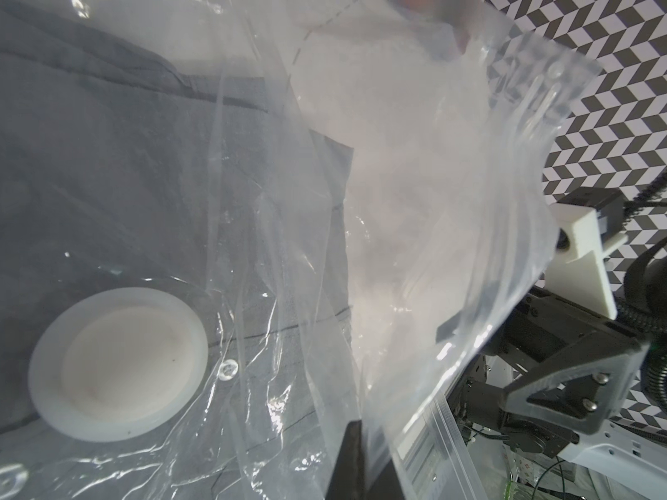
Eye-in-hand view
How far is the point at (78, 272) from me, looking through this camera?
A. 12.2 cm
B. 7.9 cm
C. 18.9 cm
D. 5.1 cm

A. 12.2 cm

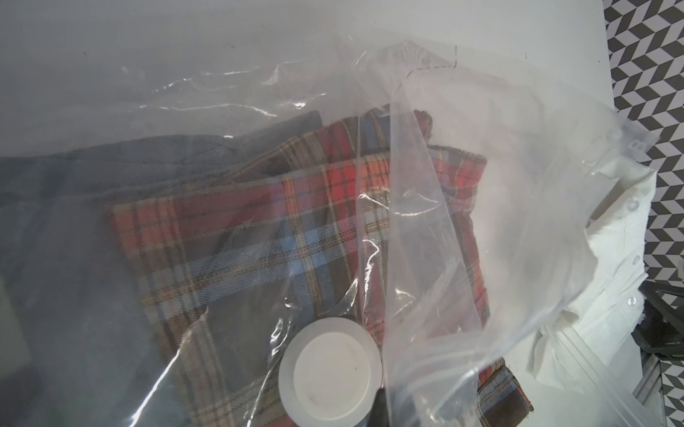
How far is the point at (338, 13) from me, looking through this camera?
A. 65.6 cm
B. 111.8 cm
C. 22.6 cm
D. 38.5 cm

C. 22.6 cm

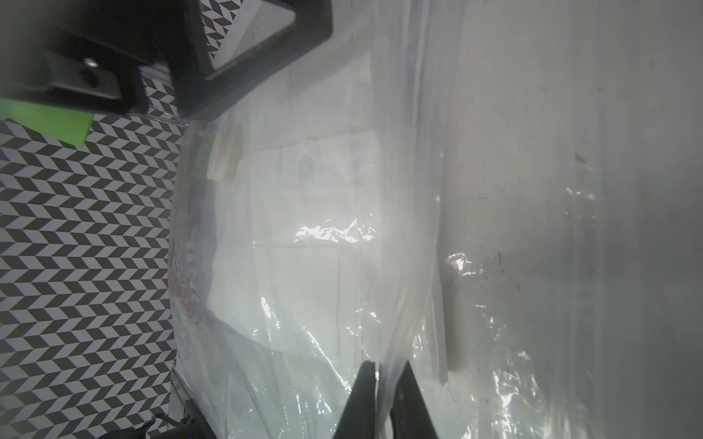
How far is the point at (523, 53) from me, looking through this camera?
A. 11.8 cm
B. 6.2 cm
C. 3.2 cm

A. 11.8 cm

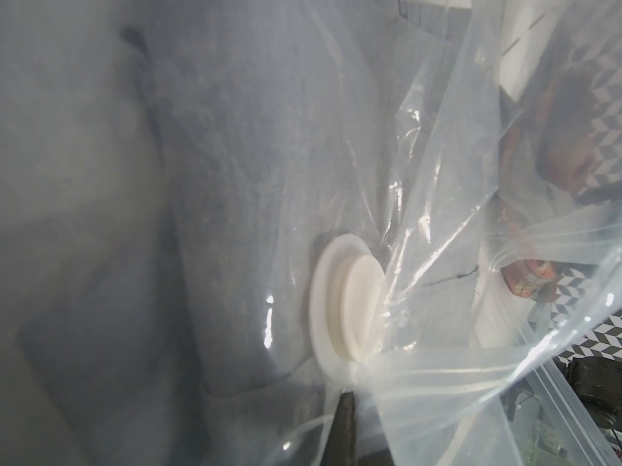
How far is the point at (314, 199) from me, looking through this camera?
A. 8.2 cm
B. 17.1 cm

A. 8.2 cm

